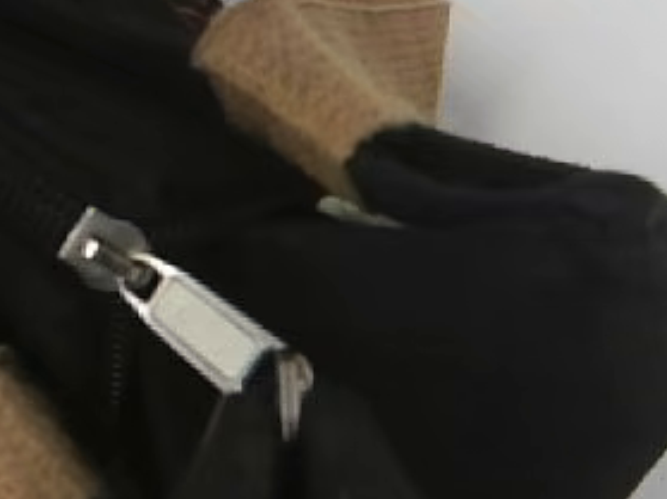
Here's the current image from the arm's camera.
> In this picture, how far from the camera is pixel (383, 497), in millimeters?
approx. 95 mm
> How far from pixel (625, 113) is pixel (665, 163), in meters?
approx. 0.018 m
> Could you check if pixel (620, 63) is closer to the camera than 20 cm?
no
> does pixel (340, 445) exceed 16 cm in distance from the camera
no
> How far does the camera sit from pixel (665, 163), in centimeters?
approx. 31.3 cm
